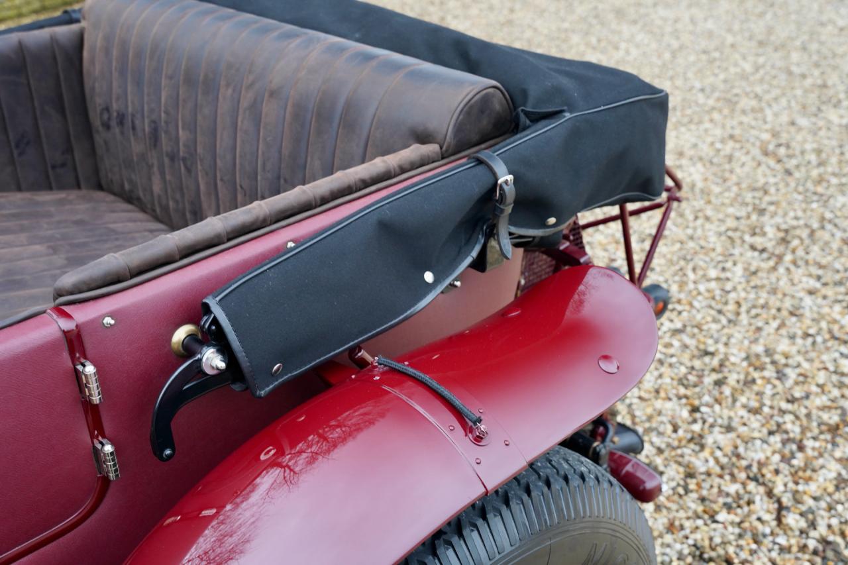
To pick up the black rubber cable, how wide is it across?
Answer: 0.01 meters
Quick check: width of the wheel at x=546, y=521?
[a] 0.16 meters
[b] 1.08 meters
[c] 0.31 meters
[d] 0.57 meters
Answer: a
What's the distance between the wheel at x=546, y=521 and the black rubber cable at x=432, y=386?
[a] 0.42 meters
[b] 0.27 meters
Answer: b
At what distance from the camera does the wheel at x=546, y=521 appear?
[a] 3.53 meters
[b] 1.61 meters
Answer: b
